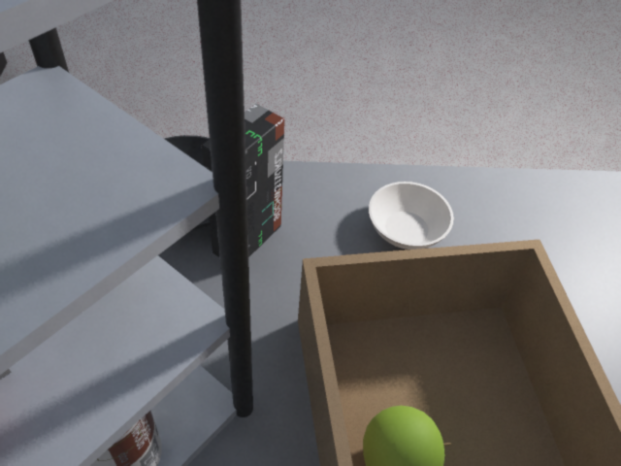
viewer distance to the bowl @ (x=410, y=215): 836 millimetres
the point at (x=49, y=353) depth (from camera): 487 millimetres
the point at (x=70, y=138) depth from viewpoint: 409 millimetres
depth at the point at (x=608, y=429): 550 millimetres
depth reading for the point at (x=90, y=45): 2144 millimetres
